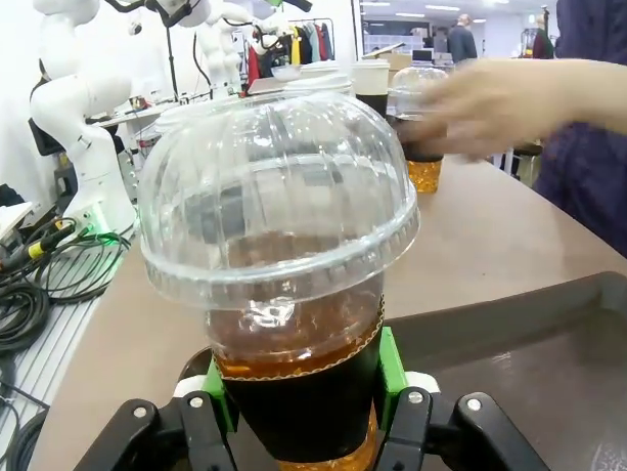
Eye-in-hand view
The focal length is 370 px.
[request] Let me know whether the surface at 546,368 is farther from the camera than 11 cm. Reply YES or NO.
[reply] YES
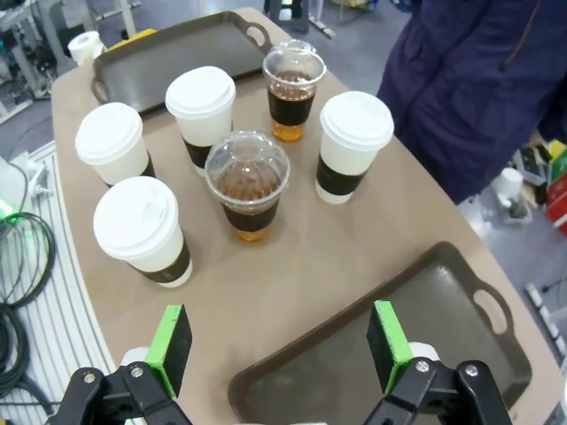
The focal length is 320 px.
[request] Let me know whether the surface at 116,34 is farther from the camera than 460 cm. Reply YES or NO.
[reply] NO
